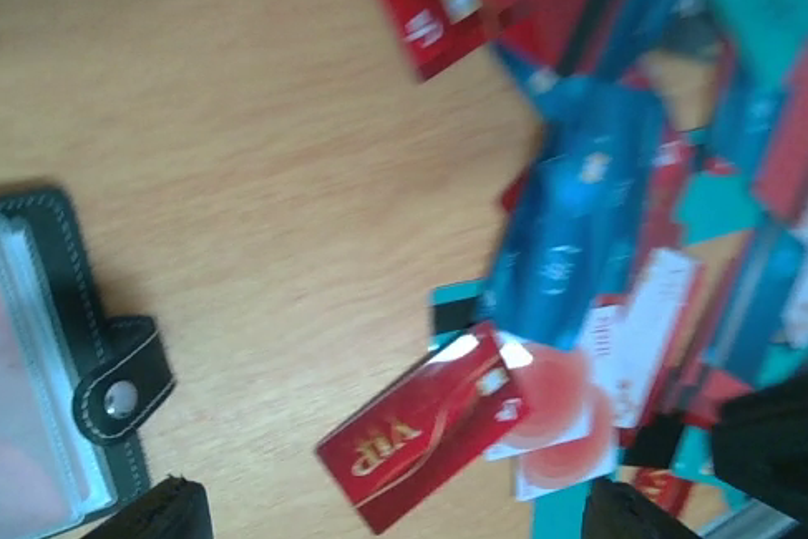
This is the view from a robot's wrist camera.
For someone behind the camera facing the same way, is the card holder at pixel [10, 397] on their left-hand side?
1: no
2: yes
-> 2
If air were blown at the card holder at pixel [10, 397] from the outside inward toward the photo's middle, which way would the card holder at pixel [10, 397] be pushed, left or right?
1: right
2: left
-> 1
